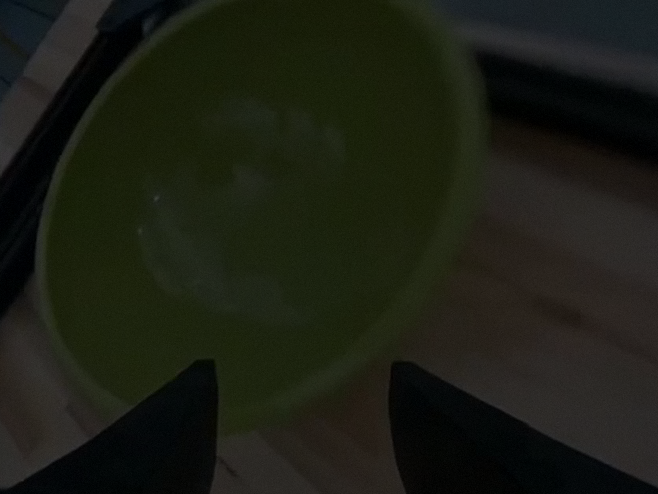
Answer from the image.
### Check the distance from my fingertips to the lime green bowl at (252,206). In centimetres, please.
16.3 centimetres.

